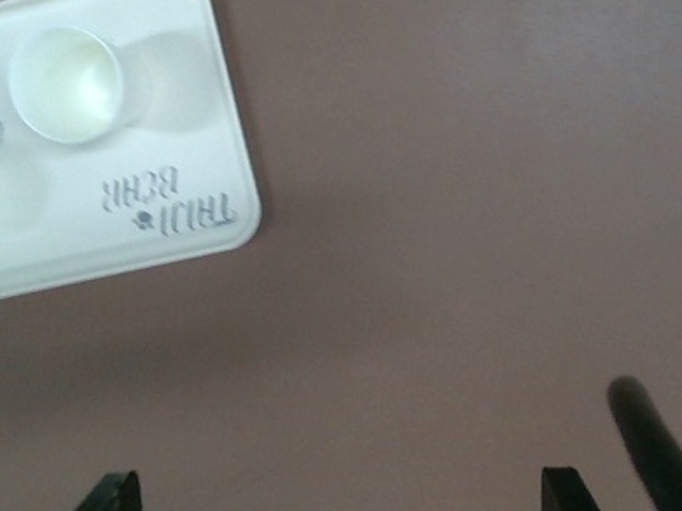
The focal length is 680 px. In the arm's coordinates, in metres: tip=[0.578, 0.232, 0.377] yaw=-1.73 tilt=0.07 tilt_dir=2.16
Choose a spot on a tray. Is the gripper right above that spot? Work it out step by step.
Tray: at (158, 193)
Going straight down, the gripper lands at: (392, 228)
Offset right in the image ≈ -0.185 m
Offset up in the image ≈ 0.031 m
Image right, in the arm's axes = (cos(yaw), sin(yaw)) = (cos(-1.73), sin(-1.73)) = (-0.159, -0.987)
Image up, in the arm's axes = (-sin(yaw), cos(yaw)) = (0.987, -0.159)
Move = offset right × image right + offset up × image up = -0.185 × (-0.159, -0.987) + 0.031 × (0.987, -0.159) = (0.060, 0.178) m
New position = tip + move = (0.578, 0.232) + (0.060, 0.178) = (0.638, 0.410) m
Length of the move = √(0.060² + 0.178²) = 0.188 m
Lined up (within 0.02 m)? 0.188 ≥ 0.02, so no
